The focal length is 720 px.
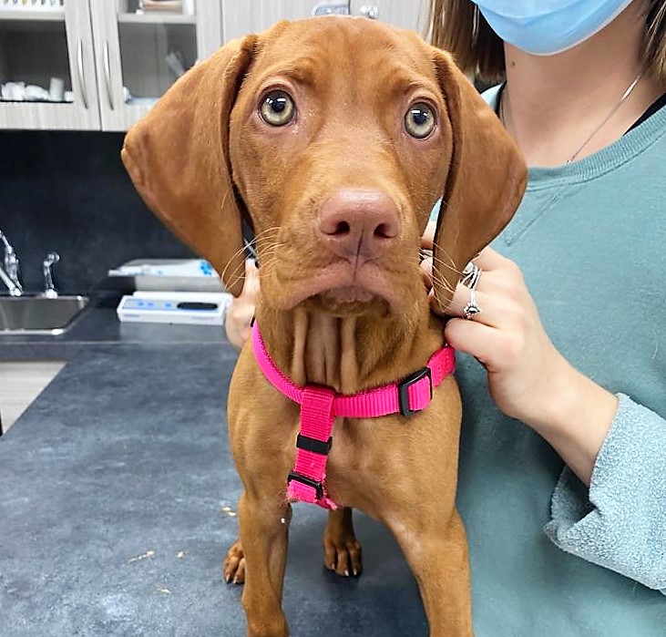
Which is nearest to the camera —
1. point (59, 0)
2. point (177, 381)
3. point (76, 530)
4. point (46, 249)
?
point (76, 530)

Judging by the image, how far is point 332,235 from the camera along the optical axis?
61 centimetres

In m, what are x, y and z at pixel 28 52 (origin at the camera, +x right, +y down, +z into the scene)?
(-0.99, -0.86, 2.32)

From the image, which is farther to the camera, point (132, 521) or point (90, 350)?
point (90, 350)

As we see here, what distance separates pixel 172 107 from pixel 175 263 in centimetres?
205

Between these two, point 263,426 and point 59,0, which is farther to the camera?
point 59,0

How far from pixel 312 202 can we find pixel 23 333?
1915 mm

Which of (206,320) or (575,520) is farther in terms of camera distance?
(206,320)

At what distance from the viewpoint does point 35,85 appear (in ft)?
7.66

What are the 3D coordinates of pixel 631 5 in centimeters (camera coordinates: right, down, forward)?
(39, -41, 93)

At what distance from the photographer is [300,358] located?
83cm

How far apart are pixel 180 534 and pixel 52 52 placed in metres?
1.80

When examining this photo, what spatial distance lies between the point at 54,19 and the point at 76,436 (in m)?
1.46

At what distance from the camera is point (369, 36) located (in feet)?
2.40

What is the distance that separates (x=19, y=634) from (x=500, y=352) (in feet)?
2.28

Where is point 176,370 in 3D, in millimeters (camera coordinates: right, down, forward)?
(-423, 140, 1930)

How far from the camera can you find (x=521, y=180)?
79 cm

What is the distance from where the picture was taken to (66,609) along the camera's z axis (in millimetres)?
950

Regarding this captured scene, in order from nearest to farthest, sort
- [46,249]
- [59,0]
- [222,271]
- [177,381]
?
[222,271]
[177,381]
[59,0]
[46,249]

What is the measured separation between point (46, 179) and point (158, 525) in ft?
6.58

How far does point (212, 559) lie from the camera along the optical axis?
108cm

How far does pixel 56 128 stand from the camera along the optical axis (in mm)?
2258

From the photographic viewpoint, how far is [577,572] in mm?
875
